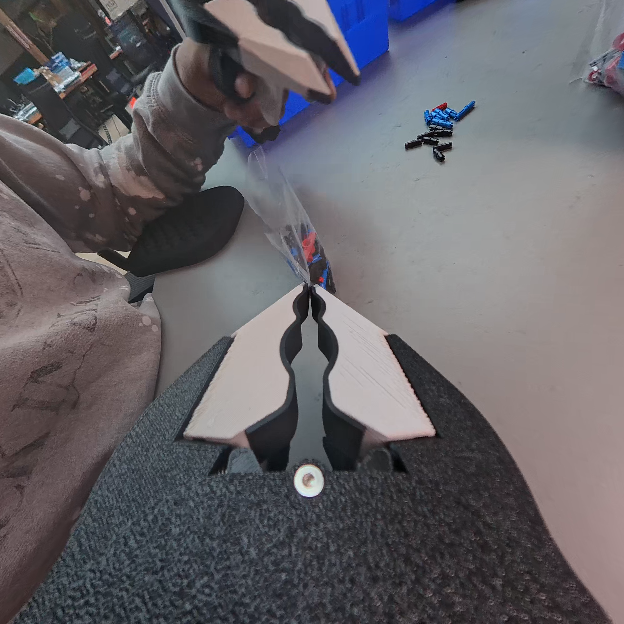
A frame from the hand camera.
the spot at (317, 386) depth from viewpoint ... 179 mm.
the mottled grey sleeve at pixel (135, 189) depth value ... 331 mm.
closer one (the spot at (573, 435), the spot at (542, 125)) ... The spot at (573, 435).
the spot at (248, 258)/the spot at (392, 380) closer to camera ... The spot at (392, 380).
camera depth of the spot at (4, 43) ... 3661 mm.
